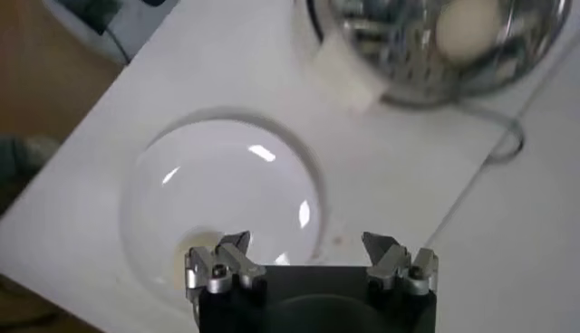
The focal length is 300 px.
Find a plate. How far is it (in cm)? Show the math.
Pixel: (220, 179)
Opposite edges: (123, 243), (307, 169)
Span in the image = √((307 - 123)² + (243 - 169)²) = 198 px
Actual span ≈ 30.5 cm
Distance from the camera = focal length × actual span / span in the image = 300 × 30.5 / 198 = 46.2 cm
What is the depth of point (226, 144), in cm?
47.5
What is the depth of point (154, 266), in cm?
46.3
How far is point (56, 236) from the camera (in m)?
0.448
